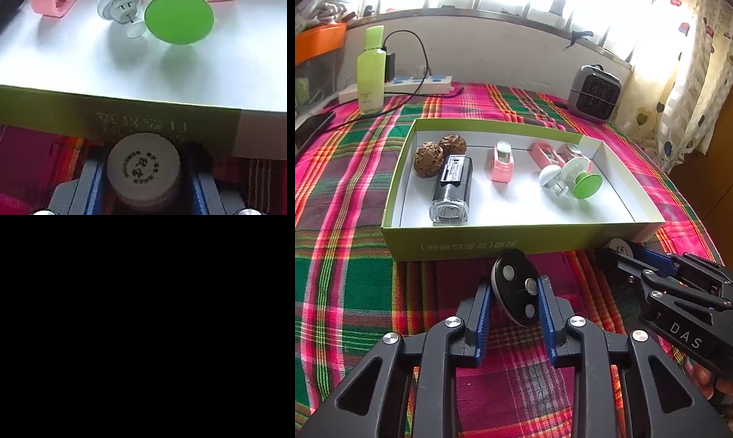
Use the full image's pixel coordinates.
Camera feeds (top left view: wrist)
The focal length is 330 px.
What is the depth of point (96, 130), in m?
0.132
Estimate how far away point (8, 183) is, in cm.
13.5
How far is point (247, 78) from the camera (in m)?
0.150
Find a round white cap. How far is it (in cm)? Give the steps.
Location: (143, 168)
Endpoints: (143, 132), (143, 211)
Span in the image = 211 - 132 = 79 px
True span ~ 2.9 cm
Depth = focal length * true span / span in the image = 330 * 2.9 / 79 = 12.1 cm
